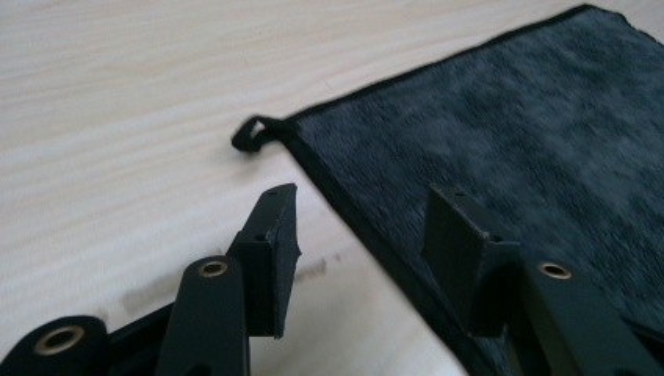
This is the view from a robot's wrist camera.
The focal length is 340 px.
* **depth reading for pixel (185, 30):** 21.8 cm.
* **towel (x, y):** (500, 118)
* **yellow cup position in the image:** Not found.
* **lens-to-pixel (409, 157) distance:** 18.6 cm.
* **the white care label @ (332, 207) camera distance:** Not in frame.
